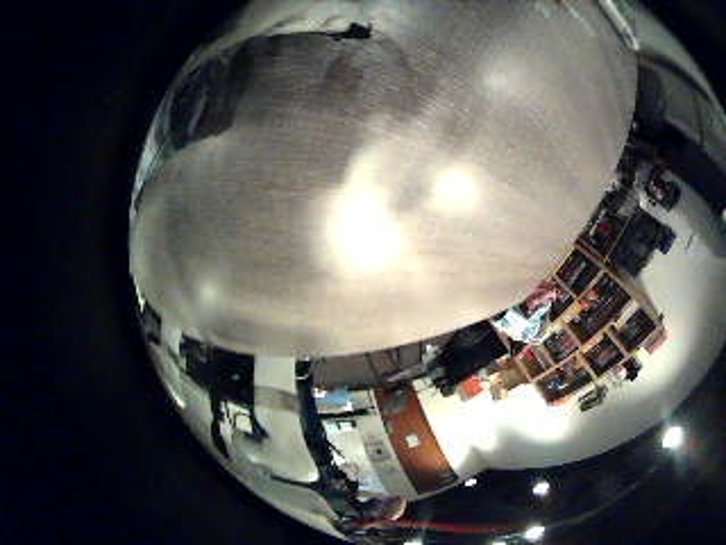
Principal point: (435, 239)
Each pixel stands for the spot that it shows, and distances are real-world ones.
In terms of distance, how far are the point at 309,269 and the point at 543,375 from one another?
230.0 centimetres

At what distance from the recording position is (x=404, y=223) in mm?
128

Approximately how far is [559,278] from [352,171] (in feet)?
6.489

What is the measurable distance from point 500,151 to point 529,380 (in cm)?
241.8

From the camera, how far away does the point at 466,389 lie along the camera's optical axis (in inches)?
82.11

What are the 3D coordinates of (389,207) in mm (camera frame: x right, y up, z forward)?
(-32, 22, 115)

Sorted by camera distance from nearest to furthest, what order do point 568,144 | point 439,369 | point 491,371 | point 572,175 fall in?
point 568,144, point 572,175, point 491,371, point 439,369

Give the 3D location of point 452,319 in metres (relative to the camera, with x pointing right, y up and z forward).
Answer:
(0.028, -0.130, 0.264)

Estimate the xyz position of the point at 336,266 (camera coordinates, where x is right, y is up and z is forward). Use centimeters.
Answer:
(-7.9, -2.2, 12.4)

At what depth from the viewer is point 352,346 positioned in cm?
20.5

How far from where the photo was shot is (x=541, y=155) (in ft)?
0.457

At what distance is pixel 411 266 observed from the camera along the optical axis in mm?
157

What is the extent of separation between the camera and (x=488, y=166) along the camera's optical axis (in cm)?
12.6

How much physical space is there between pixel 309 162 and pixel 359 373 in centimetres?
323.9

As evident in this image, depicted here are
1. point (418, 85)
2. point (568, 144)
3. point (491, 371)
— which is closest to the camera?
point (418, 85)

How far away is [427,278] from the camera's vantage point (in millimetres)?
175

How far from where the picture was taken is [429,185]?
0.385 ft

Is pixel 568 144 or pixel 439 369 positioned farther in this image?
pixel 439 369

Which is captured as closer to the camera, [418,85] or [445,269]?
[418,85]

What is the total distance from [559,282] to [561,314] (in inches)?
14.05

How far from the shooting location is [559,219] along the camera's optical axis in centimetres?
22.2

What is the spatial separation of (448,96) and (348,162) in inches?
2.87

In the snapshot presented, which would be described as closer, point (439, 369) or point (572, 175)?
point (572, 175)
